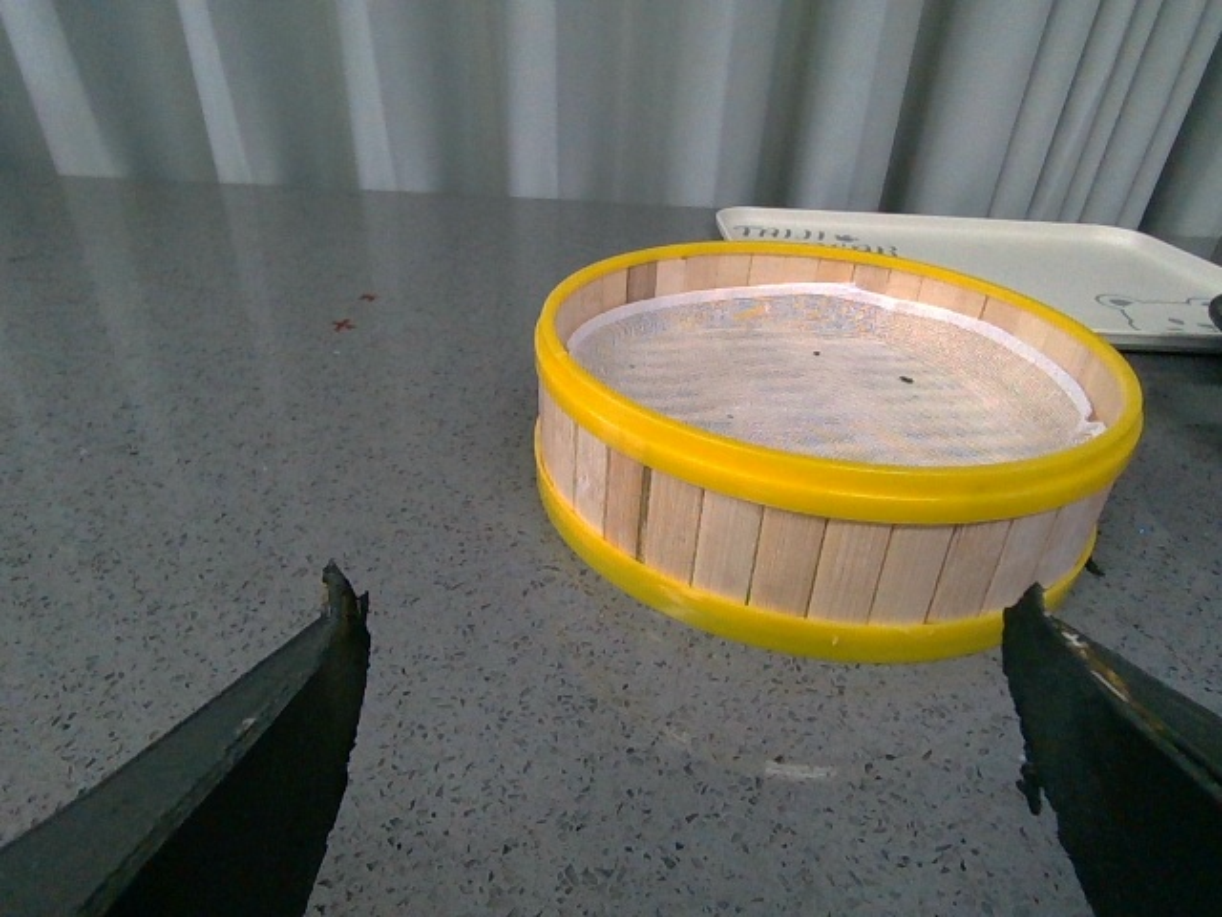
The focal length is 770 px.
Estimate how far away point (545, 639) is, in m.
0.235
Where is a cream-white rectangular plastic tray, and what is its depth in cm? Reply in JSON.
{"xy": [1121, 281], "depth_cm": 60.0}
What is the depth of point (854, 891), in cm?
17.1
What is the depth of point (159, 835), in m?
0.061
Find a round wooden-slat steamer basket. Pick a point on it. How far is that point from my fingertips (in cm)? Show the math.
Where the fingertips would meet: at (677, 630), depth ~ 10.2 cm
Round wooden-slat steamer basket: at (791, 553), depth ~ 21.5 cm
Forward = object depth - fingertip depth = 21.5 - 10.2 = 11.3 cm
Right of the fingertips ~ 4.2 cm
Down from the fingertips ~ 0.2 cm
Total distance = sqrt(forward**2 + right**2 + down**2) = sqrt(11.3**2 + 4.2**2 + 0.2**2) = 12.1 cm
